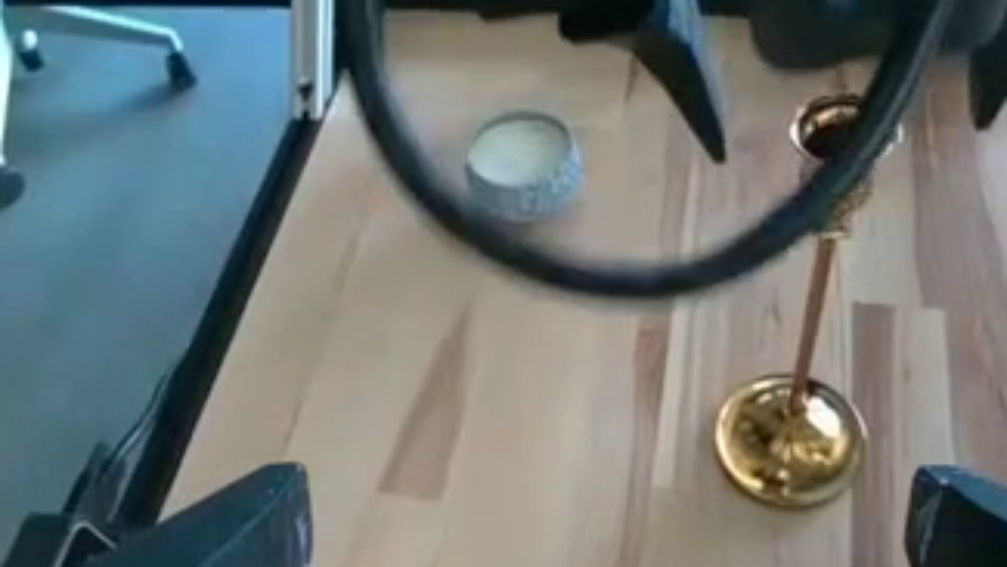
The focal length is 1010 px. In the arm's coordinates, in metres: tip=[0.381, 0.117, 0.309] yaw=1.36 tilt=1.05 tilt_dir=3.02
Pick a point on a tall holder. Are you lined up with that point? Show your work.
Tall holder: pixel (785, 422)
Going straight down, the gripper lands: below the image
Offset right in the image ≈ 0.059 m
Offset up in the image ≈ 0.199 m
Image right, in the arm's axes = (cos(yaw), sin(yaw)) = (cos(1.36), sin(1.36)) = (0.209, 0.978)
Image up, in the arm's axes = (-sin(yaw), cos(yaw)) = (-0.978, 0.209)
Move = offset right · image right + offset up · image up = 0.059 · (0.209, 0.978) + 0.199 · (-0.978, 0.209) = (-0.182, 0.099) m
Goal = tip + move = (0.381, 0.117) + (-0.182, 0.099) = (0.199, 0.216) m
Length of the move = √((-0.182)² + 0.099²) = 0.207 m
Lined up (within 0.02 m)? 0.207 ≥ 0.02, so no
